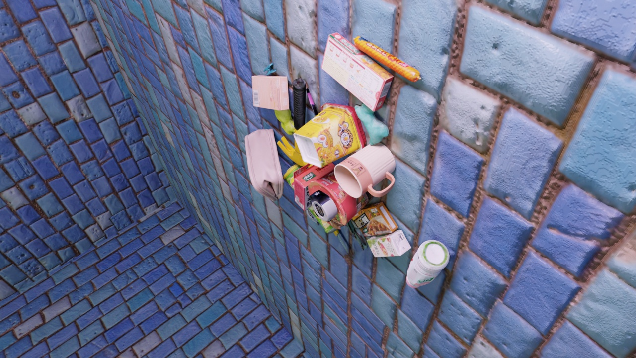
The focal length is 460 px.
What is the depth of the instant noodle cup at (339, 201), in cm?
112.0
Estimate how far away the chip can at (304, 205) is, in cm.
132.1
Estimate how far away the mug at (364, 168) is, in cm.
96.3
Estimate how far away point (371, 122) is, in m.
0.909
